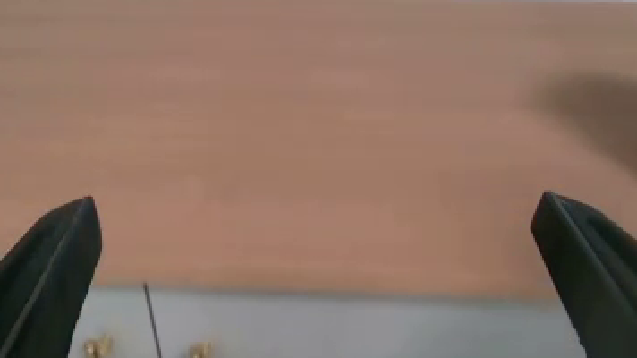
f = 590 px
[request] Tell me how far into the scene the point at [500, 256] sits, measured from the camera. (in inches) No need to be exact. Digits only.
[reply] 16
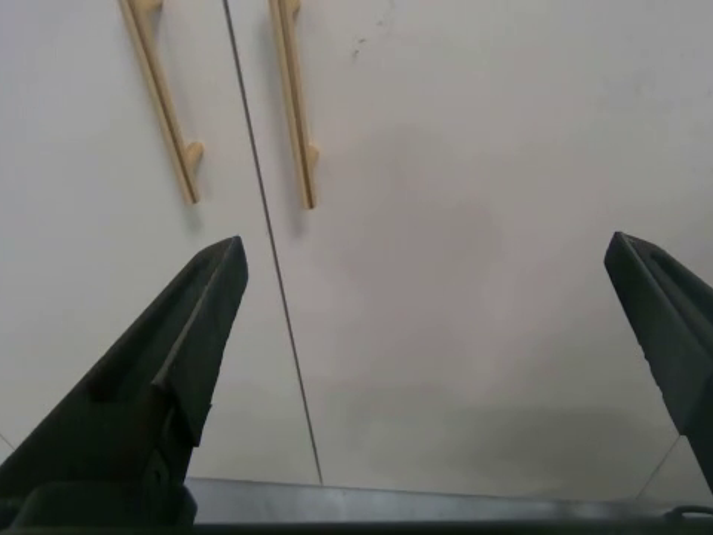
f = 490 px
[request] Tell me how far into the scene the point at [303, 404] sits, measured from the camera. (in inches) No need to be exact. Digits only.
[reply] 21
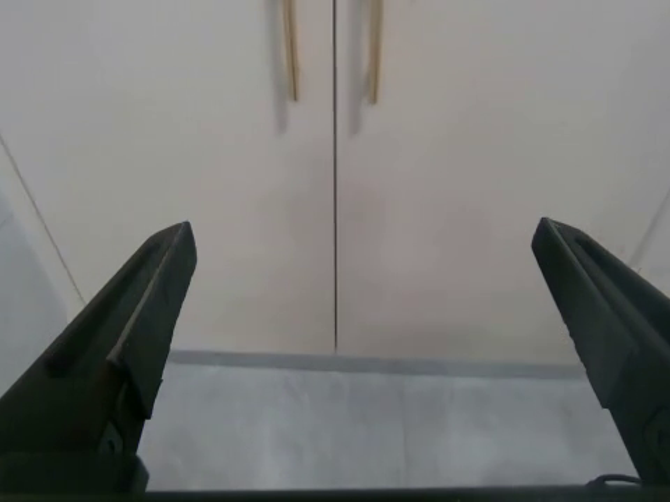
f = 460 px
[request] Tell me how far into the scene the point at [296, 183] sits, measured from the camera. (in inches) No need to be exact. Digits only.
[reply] 22
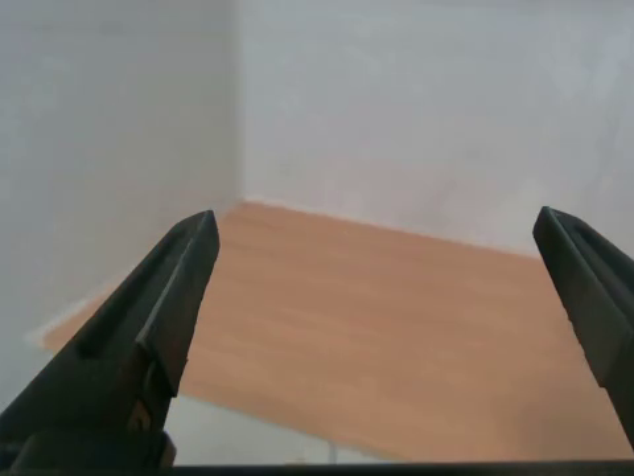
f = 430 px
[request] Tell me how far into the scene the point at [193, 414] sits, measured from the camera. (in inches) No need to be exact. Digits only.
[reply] 22
